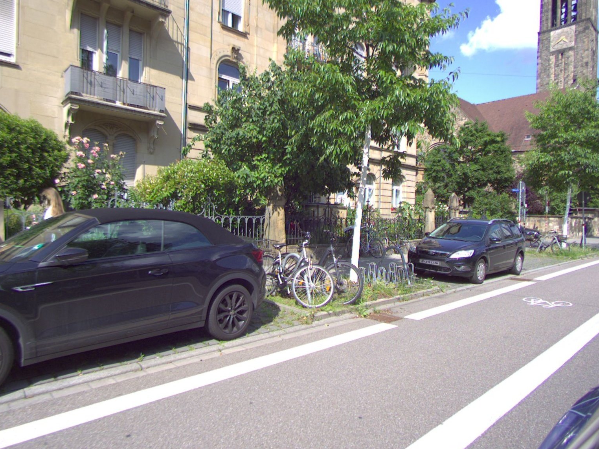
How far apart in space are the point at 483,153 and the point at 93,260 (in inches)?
1964

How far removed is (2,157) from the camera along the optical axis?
7.80 metres

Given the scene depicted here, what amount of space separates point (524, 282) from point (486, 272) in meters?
1.19

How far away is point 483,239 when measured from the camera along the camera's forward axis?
1015 centimetres

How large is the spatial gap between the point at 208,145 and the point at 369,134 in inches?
161

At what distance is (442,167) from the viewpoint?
43.4 meters

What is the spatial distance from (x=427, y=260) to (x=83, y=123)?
11.5 m

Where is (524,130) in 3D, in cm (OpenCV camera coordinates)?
(3306, -1347, 6049)

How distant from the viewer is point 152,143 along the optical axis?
1415cm

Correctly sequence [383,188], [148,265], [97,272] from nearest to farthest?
1. [97,272]
2. [148,265]
3. [383,188]

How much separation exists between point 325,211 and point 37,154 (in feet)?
39.8

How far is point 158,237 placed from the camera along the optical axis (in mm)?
5419

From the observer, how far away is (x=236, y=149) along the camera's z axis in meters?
11.1

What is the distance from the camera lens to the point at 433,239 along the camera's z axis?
1059 cm

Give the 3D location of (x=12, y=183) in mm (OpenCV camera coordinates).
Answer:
(-6257, -857, 8010)

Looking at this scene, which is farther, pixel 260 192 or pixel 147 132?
pixel 147 132

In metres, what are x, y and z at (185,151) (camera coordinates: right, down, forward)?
(-4.59, -2.83, 15.33)

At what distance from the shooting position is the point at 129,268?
3.74m

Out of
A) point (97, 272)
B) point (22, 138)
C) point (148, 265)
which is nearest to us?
point (97, 272)

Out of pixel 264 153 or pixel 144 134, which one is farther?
pixel 144 134

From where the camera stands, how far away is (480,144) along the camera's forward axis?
42278 millimetres

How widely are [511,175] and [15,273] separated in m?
43.7
